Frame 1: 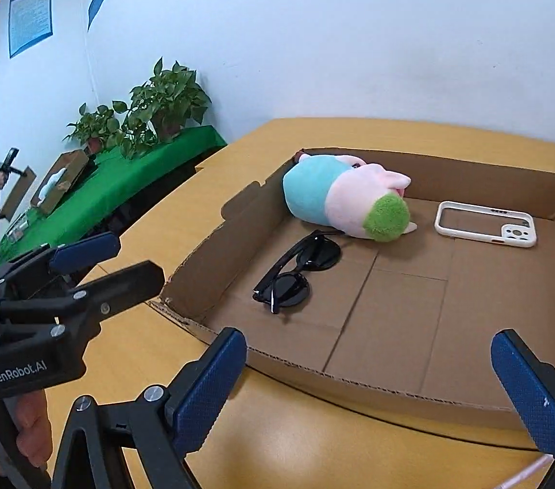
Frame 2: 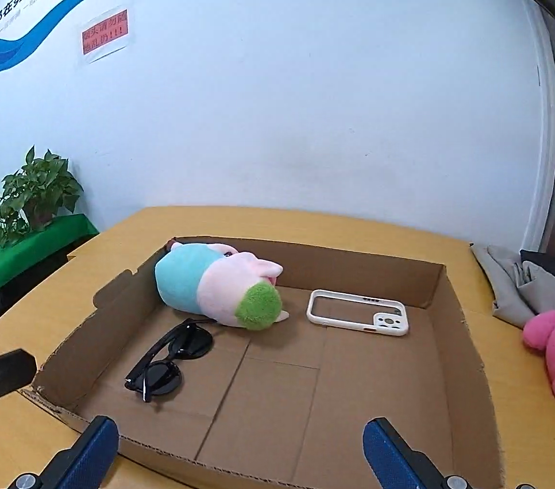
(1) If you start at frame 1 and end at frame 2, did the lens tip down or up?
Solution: up
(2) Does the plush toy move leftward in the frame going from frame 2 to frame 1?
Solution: no
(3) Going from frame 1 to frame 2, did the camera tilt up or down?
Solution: up
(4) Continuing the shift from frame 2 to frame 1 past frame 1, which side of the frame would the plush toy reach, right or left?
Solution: right
